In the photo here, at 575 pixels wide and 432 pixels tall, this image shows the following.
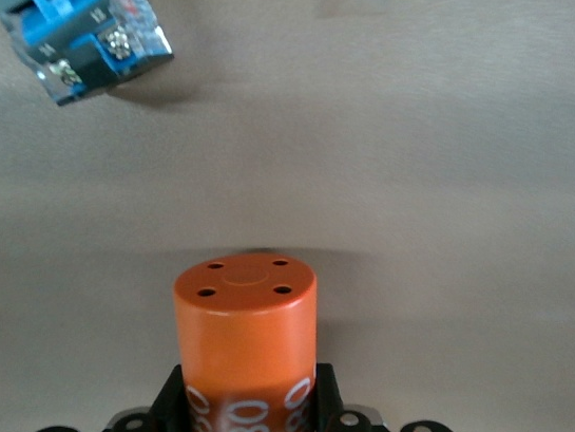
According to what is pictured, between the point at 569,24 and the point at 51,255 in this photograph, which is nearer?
the point at 569,24

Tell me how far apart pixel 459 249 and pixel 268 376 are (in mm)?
90

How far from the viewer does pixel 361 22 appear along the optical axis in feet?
0.45

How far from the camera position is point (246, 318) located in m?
0.11

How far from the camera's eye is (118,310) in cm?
16.7

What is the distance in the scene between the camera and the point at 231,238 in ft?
0.52

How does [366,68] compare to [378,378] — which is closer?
[366,68]

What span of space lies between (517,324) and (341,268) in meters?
0.08

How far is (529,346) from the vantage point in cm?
17.1

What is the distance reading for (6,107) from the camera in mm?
144

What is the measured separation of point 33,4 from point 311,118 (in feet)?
0.28

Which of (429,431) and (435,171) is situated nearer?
(429,431)

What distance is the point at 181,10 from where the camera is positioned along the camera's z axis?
0.14 m

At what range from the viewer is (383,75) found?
141 millimetres

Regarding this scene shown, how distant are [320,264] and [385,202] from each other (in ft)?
0.11

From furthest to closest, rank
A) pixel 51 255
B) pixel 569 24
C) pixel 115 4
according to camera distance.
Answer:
pixel 51 255 > pixel 569 24 > pixel 115 4

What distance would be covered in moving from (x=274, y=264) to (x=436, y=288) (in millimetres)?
68

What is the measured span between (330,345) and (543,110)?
0.12 meters

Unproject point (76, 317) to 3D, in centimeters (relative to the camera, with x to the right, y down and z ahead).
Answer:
(-8.9, 4.3, 16.8)

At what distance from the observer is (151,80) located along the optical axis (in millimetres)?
142

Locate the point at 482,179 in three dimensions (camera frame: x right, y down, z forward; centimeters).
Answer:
(7.1, -1.3, 15.1)

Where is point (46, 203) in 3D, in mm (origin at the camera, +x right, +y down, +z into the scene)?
(-92, -5, 154)

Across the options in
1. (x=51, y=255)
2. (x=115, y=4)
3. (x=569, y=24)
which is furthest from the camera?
(x=51, y=255)
